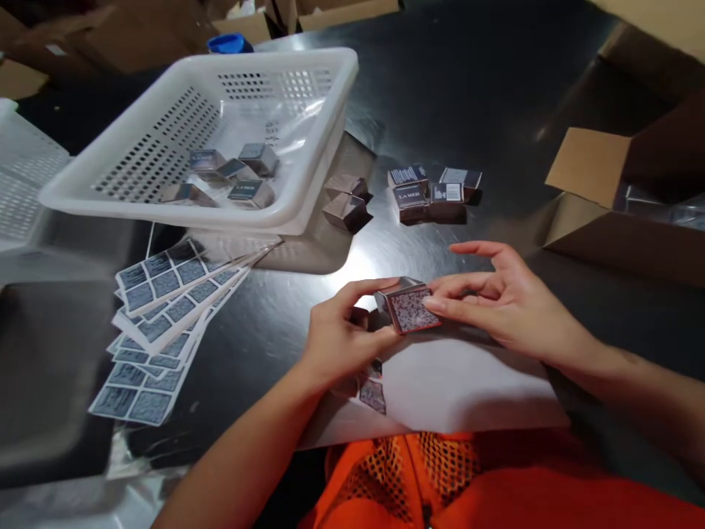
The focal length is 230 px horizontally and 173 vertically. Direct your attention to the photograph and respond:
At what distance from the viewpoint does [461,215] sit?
32.4 cm

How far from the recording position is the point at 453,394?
0.652 ft

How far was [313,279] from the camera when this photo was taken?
0.339 metres

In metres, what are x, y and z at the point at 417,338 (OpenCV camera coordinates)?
(0.066, 0.099, 0.230)

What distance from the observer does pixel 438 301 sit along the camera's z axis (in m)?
0.181

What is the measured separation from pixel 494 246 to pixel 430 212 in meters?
0.154

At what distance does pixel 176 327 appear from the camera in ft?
1.113

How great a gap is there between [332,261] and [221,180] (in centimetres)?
28.8

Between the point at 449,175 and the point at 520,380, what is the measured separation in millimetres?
324

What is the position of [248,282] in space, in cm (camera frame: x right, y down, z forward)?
(-14.9, 3.5, 35.2)

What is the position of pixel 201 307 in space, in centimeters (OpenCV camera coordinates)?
(-21.0, 8.0, 34.8)

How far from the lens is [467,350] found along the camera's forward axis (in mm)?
222

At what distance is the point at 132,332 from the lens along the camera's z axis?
0.355 m

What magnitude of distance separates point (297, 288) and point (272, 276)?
0.152ft

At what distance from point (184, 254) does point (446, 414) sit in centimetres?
44.1

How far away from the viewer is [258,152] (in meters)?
0.379

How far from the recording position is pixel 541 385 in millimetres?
205
